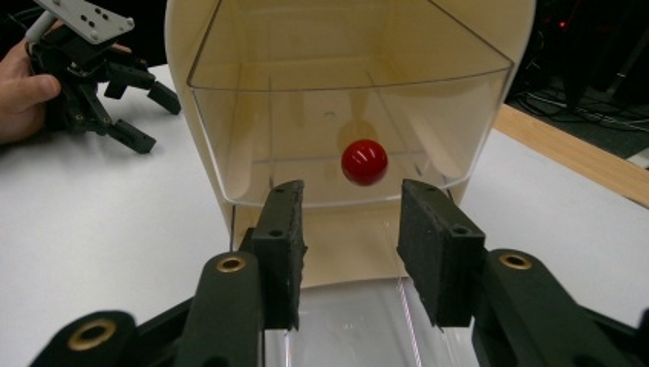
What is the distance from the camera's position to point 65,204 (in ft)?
0.97

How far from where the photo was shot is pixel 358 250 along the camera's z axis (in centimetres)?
23.4

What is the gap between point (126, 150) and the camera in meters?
0.35

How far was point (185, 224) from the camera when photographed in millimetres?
278

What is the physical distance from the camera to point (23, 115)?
13.16 inches

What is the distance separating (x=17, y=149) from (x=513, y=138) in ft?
1.82

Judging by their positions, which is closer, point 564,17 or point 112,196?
point 112,196

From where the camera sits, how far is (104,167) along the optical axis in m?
0.33

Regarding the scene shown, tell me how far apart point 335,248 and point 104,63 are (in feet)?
1.03

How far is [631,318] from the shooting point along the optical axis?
0.711ft

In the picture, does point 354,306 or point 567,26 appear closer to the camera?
point 354,306

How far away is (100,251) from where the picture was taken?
0.26m

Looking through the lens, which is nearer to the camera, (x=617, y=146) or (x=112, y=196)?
(x=112, y=196)

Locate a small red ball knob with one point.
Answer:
(365, 161)

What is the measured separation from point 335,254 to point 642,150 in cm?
179.9

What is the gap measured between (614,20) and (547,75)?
418 millimetres

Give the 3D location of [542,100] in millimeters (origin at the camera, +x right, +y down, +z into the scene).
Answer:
(1120, -426, 1692)

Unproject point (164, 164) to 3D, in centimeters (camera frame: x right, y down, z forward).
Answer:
(-16.1, -1.9, 33.6)
